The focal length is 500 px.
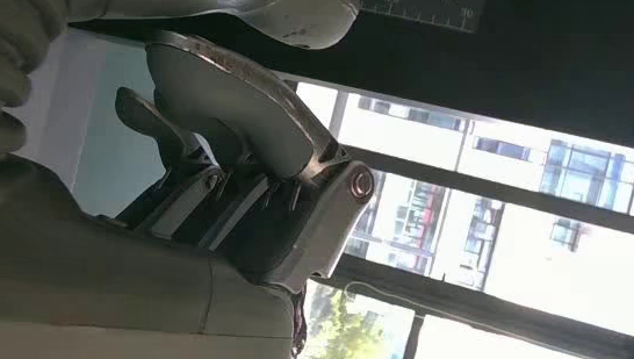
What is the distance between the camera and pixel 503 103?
276mm

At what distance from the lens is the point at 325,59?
0.979 feet

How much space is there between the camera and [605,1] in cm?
25.7

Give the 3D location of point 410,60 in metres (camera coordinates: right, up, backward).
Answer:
(0.055, 0.069, -0.287)

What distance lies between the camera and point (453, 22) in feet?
0.914

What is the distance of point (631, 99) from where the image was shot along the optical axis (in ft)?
0.849

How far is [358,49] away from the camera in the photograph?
0.294 metres

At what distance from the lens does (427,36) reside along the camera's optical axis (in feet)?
0.929

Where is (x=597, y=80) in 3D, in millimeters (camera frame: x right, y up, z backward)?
(154, 54, -262)

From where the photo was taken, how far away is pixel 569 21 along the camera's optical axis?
0.263m

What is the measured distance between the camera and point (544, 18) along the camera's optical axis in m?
0.266
